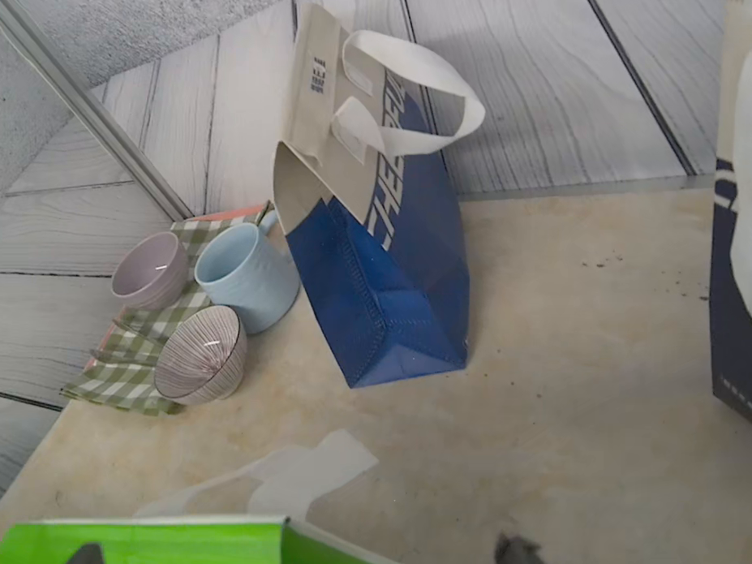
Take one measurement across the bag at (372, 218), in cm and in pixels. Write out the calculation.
Actual span ≈ 28.2 cm
Edge pixels: (361, 384), (386, 35)
Span in pixels = sqrt((386 - 361)^2 + (384 - 35)^2) = 350 px
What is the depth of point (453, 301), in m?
0.454
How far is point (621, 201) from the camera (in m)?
0.494
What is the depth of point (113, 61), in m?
0.740
